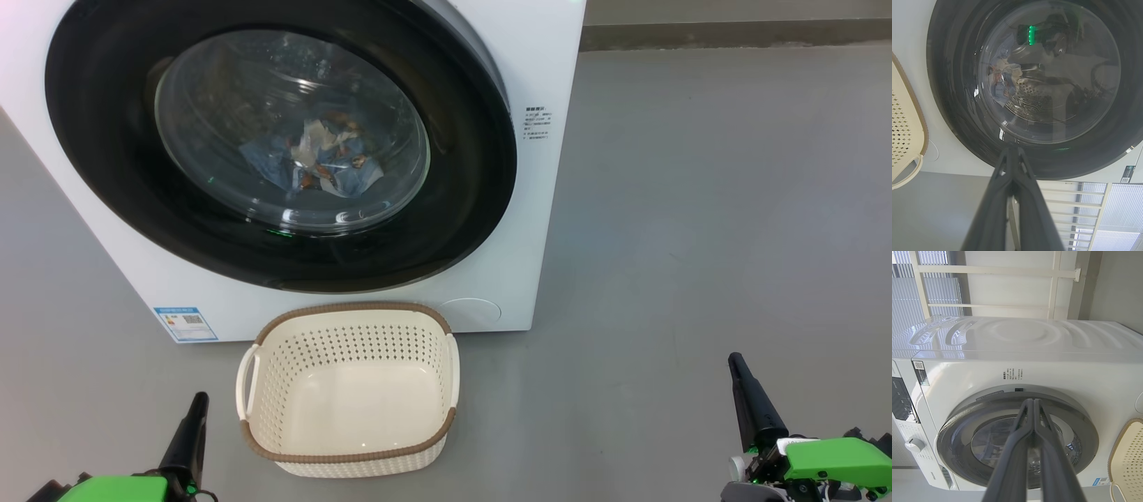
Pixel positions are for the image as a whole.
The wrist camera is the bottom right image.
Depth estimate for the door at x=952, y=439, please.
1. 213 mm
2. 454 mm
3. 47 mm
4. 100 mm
2. 454 mm
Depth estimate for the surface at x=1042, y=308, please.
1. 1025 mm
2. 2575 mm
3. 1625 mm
1. 1025 mm
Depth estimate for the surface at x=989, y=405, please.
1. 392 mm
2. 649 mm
1. 392 mm
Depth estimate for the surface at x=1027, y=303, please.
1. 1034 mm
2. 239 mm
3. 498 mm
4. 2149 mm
1. 1034 mm
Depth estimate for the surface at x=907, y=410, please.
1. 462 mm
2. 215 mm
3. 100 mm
1. 462 mm
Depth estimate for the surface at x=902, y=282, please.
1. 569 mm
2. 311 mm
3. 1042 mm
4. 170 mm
3. 1042 mm
